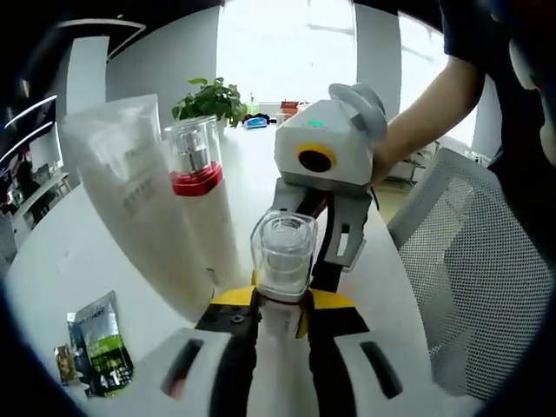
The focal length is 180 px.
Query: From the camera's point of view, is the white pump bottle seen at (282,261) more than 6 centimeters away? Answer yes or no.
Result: Yes
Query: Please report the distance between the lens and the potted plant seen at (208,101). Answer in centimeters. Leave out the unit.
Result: 70.4
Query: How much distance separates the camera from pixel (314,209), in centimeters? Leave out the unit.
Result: 17.7
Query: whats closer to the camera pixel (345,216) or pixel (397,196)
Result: pixel (345,216)
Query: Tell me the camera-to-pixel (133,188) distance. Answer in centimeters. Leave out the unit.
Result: 6.2
